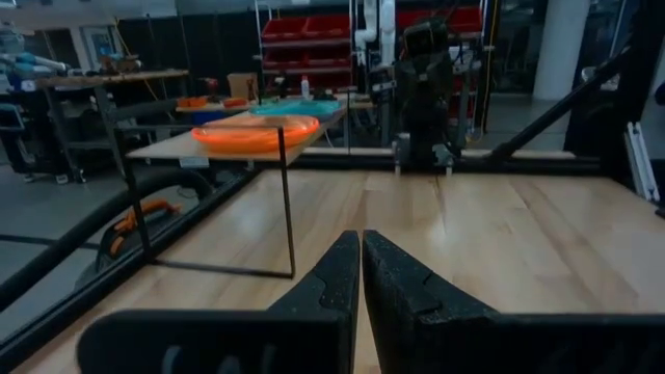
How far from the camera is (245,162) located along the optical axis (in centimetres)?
36.0

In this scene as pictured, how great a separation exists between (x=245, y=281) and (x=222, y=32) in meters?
4.609

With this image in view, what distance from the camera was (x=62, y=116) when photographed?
336.0 centimetres

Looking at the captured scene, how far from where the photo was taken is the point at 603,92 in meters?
0.652

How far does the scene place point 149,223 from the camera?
120.2 cm

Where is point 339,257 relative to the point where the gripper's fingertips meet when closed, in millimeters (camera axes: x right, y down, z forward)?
(-9, -2, -26)

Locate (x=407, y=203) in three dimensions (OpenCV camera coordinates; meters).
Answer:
(0.127, 0.022, 0.586)

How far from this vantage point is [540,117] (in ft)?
2.124

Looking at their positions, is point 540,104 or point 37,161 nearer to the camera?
point 37,161

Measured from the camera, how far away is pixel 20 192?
337.6 centimetres

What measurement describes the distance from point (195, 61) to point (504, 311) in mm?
4803

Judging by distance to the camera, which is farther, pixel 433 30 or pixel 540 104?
pixel 540 104

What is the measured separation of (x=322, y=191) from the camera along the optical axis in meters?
0.654

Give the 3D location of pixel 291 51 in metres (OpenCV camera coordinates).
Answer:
(-0.540, -1.733, 4.182)

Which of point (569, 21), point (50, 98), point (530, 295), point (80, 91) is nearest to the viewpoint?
point (530, 295)

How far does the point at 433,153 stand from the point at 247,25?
169.84 inches

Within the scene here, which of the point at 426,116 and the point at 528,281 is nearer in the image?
the point at 528,281

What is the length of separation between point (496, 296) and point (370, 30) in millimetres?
2563

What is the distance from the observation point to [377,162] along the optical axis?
0.758 m

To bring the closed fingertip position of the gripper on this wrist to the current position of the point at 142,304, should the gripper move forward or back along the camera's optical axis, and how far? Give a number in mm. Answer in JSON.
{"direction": "forward", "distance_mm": 255}

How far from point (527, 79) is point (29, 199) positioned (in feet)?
20.123

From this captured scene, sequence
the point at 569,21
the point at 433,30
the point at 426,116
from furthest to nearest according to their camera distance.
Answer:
the point at 569,21
the point at 426,116
the point at 433,30

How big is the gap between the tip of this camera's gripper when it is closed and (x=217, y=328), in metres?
0.077

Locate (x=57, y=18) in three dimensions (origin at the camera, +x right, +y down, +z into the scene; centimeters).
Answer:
(-341.1, -212.2, 410.3)

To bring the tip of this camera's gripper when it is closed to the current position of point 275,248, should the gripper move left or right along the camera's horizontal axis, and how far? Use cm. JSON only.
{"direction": "left", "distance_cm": 9.1}

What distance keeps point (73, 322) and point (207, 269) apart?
0.140 meters

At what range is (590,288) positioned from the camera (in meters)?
0.362
